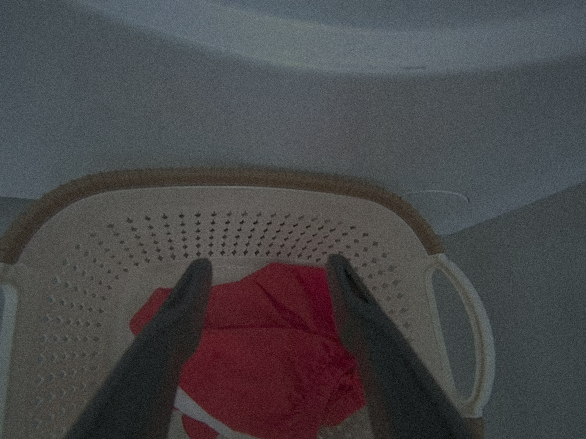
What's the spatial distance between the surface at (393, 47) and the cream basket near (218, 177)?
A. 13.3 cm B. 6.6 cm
A. 13.3 cm
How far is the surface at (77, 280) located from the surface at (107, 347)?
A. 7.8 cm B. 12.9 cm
A. 7.8 cm
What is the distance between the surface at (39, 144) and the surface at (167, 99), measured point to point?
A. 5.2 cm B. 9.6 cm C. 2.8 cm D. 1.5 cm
B. 9.6 cm
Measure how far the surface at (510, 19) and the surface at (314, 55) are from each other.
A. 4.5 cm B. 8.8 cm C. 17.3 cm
B. 8.8 cm
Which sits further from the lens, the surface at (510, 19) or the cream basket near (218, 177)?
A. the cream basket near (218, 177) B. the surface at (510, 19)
A. the cream basket near (218, 177)
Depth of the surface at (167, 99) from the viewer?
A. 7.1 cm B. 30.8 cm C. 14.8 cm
C. 14.8 cm
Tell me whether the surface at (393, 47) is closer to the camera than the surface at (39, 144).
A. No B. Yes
B. Yes
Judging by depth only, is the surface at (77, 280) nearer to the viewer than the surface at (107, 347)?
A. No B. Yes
B. Yes
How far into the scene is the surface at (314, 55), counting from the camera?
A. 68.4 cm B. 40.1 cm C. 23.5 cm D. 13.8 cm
D. 13.8 cm
